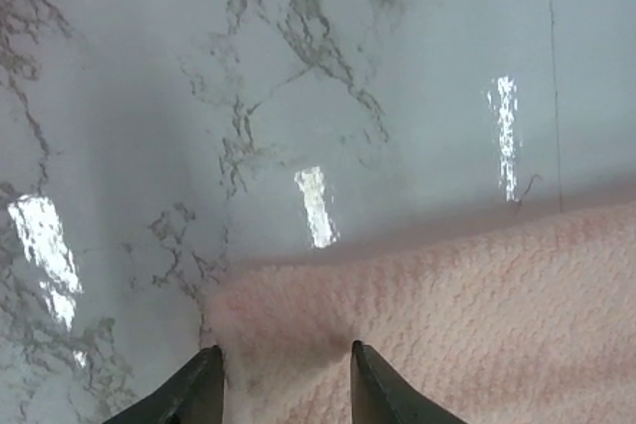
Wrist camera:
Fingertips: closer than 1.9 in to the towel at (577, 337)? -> no
